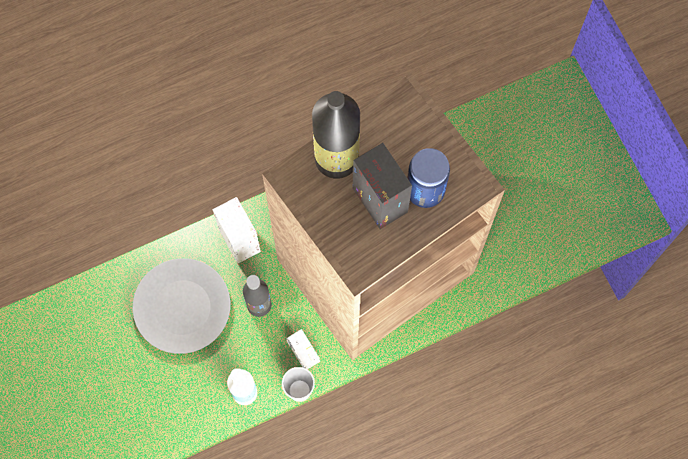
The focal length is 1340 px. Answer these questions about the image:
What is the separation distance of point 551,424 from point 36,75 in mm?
1895

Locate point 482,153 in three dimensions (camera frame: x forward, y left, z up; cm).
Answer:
(335.9, -34.7, 18.9)

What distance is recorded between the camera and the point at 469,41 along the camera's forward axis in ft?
13.79

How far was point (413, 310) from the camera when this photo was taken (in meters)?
3.23

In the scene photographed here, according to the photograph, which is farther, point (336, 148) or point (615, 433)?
point (615, 433)

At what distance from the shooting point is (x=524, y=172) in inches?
131.71

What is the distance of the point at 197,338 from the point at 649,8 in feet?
6.30

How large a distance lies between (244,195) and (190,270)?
82.9 cm

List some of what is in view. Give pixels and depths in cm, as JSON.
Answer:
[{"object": "bottle", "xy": [336, 134], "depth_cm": 242.5}, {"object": "box", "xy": [236, 230], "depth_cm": 312.0}]

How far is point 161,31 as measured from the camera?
421.3 cm

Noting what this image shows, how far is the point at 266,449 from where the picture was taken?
3.85m

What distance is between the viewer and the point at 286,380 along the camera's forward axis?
10.254 ft

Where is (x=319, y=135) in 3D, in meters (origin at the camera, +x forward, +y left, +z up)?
(2.454, 0.044, 0.171)

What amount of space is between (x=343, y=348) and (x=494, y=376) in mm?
834

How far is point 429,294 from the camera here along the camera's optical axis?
324.3 centimetres

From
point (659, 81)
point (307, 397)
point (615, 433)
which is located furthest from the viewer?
point (659, 81)

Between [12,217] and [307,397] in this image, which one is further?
[12,217]

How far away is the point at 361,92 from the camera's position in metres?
4.16
